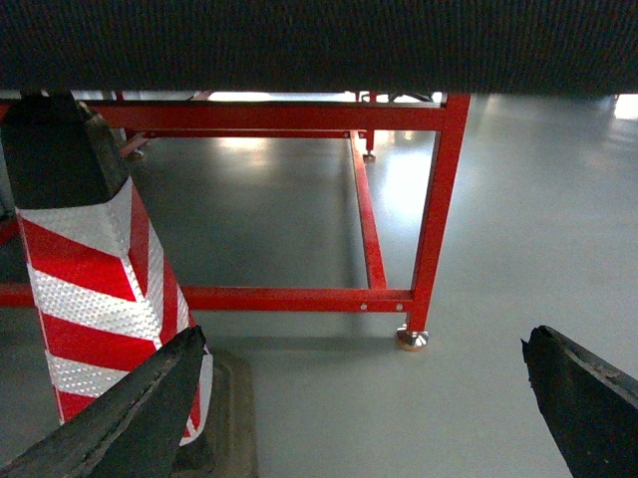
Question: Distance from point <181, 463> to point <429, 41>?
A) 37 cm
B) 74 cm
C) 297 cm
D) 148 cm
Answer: B

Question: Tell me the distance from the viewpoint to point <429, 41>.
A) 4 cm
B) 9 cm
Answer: B

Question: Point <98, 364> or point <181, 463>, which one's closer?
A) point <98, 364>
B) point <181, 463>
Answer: A

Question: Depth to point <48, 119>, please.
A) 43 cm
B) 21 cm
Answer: A

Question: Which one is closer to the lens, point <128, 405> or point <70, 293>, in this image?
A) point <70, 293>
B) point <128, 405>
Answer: B

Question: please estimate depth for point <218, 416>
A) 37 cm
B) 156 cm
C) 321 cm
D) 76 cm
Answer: D

